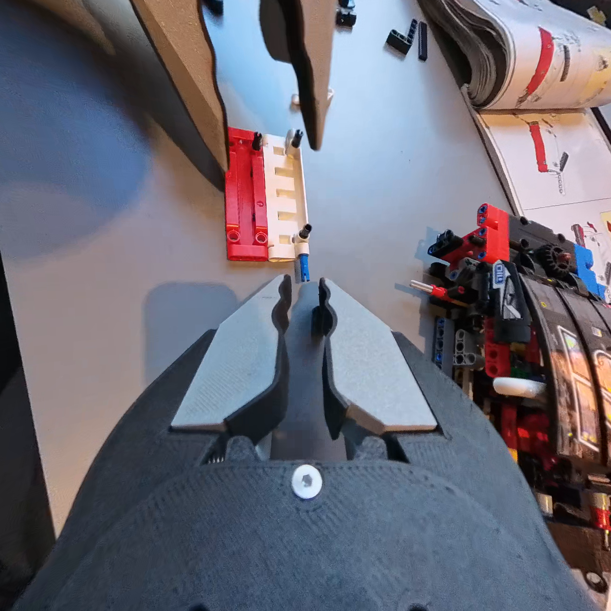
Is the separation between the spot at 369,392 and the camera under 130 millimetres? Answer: Yes
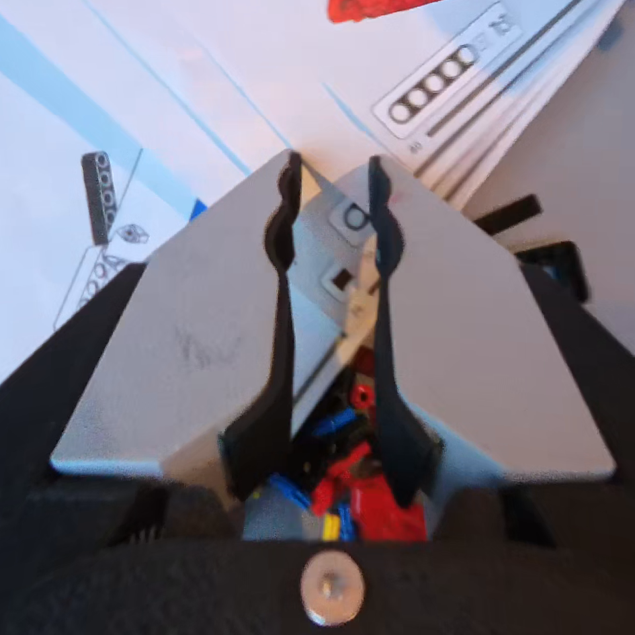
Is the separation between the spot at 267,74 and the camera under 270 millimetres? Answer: Yes
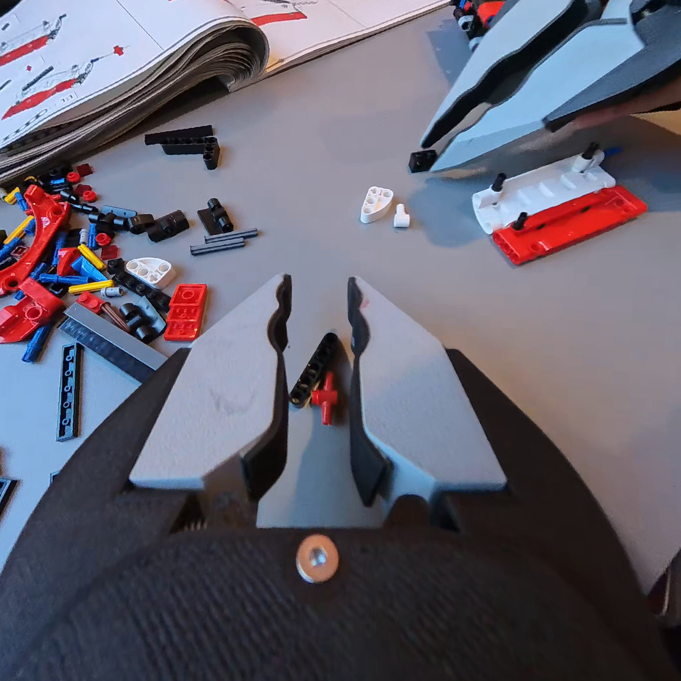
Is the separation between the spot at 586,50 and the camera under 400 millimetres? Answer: Yes
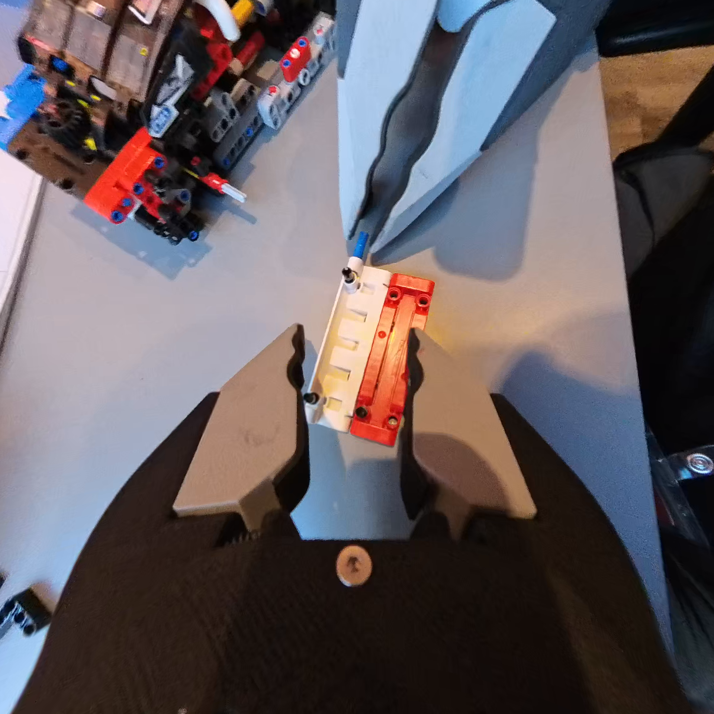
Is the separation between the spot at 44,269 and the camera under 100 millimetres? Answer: No
